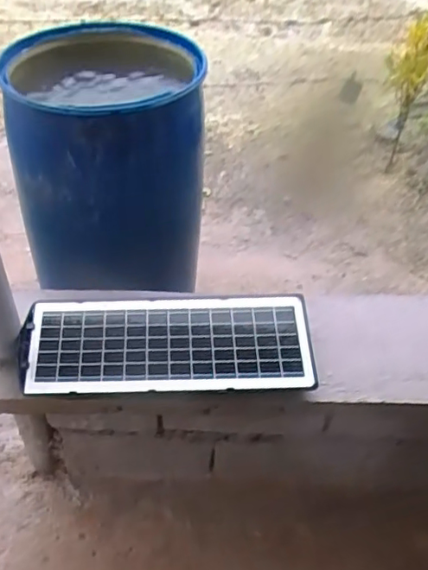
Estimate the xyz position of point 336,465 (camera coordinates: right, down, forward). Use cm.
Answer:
(32.3, 48.0, 147.4)

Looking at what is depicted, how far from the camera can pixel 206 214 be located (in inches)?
104.84

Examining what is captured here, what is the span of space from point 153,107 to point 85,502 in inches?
40.72

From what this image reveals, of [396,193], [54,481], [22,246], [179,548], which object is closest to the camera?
[179,548]

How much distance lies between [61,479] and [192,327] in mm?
650

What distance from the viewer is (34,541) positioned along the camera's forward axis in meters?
1.379

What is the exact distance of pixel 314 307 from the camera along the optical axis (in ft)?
4.672

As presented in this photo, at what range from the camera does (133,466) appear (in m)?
1.505

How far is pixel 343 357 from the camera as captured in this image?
1.298 meters

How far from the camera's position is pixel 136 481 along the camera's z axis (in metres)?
1.542

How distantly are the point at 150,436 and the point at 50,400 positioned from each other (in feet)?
1.164

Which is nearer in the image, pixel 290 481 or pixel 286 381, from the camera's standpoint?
pixel 286 381

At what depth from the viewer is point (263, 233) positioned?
8.456 feet

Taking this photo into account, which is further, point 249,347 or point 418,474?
point 418,474

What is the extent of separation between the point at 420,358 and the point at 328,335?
0.206 metres

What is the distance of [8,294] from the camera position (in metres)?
1.127

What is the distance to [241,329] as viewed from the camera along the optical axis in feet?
4.147

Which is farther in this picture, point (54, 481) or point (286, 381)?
point (54, 481)

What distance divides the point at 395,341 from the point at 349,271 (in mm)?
1144

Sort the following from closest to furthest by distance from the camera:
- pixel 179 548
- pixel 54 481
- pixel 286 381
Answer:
pixel 286 381, pixel 179 548, pixel 54 481

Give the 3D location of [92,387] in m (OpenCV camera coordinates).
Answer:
(-0.254, 0.213, 1.140)

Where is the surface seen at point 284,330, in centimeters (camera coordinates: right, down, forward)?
(15.4, 10.3, 126.5)

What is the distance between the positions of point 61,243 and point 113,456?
2.127 feet
